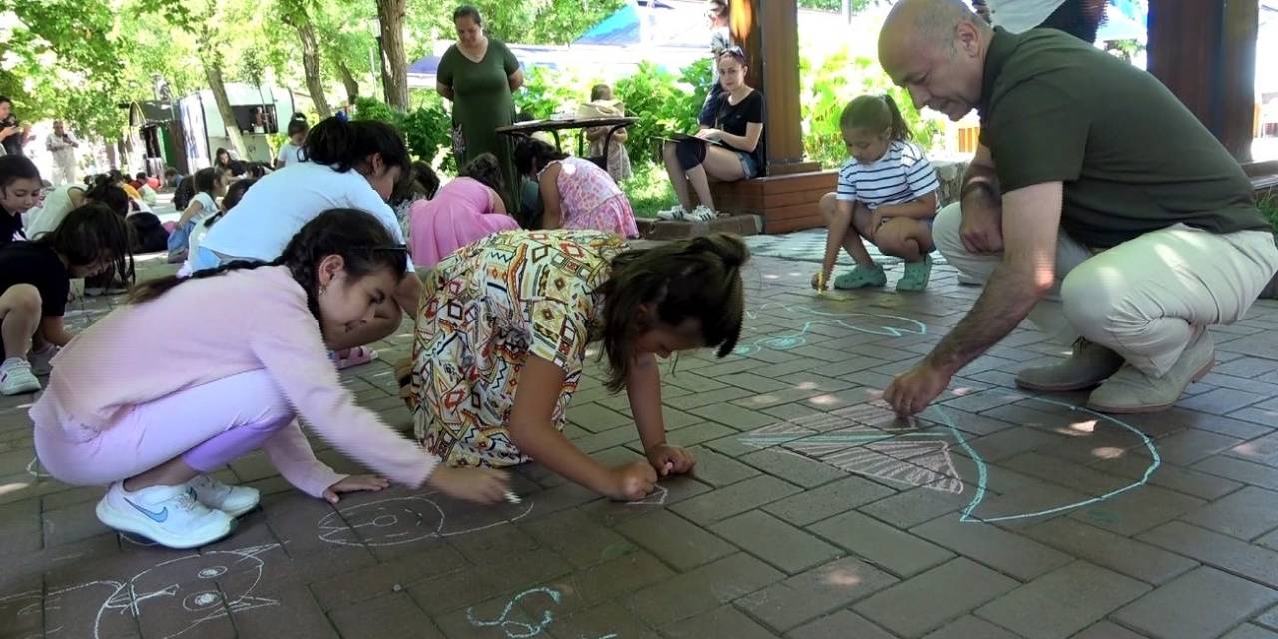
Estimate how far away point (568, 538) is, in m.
2.135
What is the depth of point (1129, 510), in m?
2.074
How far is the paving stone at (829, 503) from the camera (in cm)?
225.6
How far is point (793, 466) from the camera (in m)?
2.488
